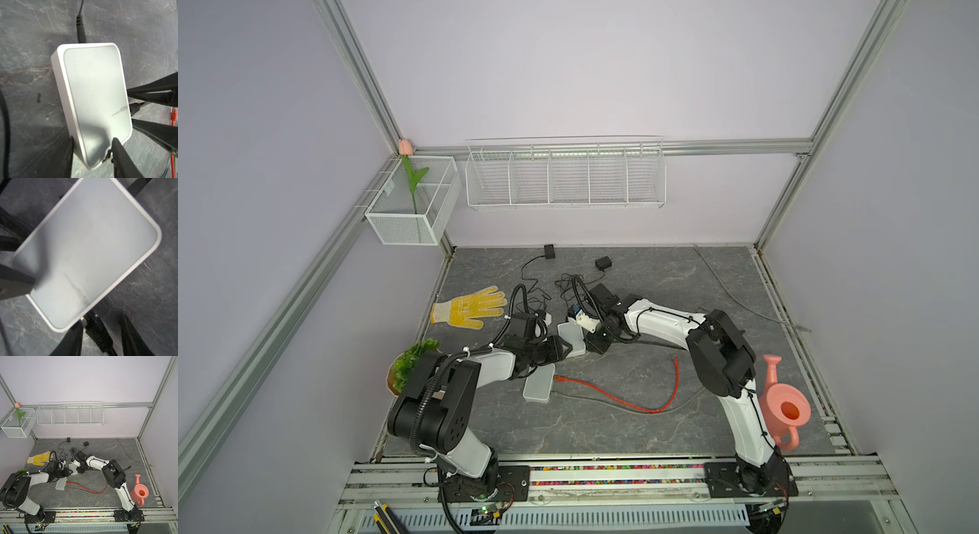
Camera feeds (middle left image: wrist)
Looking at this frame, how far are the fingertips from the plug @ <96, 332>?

1.0 centimeters

